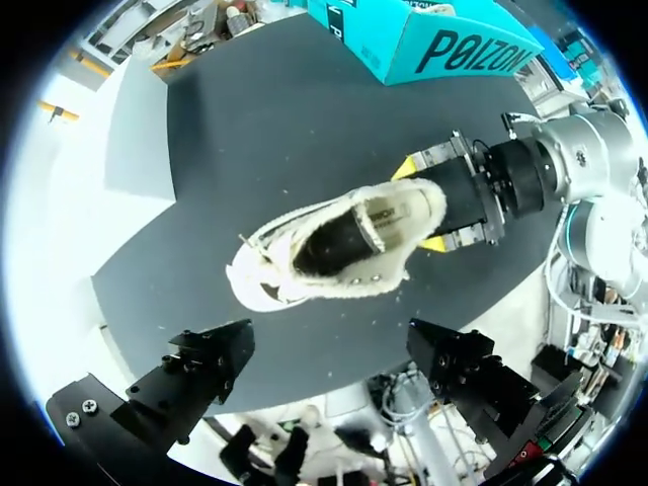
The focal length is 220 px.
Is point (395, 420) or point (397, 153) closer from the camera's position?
point (397, 153)

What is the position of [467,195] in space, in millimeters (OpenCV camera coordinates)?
(201, -78, 261)

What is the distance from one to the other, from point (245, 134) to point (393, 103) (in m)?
0.219

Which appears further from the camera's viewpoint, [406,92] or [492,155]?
[406,92]

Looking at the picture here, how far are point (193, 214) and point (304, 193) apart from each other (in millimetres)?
166

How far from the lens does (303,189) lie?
10.29 inches

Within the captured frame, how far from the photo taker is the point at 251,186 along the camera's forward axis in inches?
10.27

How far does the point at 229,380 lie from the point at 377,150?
0.930 ft

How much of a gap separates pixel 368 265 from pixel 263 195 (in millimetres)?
162

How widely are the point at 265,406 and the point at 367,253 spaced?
316mm

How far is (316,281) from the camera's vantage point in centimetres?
18.5

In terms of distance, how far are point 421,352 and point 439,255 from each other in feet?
0.699

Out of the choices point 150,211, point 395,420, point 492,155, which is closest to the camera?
point 492,155

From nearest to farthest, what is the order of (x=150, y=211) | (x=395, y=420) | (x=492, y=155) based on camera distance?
(x=492, y=155) → (x=150, y=211) → (x=395, y=420)

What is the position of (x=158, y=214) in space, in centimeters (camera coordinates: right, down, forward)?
(-27.7, -5.6, 26.0)

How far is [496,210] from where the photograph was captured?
6.87 inches

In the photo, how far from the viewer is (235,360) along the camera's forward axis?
78 millimetres

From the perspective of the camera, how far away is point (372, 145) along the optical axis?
0.257 metres

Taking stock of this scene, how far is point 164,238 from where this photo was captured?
26.4 centimetres

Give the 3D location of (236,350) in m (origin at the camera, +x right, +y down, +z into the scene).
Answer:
(-0.042, 0.045, 0.081)

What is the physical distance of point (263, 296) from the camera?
0.215m

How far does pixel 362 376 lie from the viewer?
0.278m

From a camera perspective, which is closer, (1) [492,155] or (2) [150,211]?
(1) [492,155]
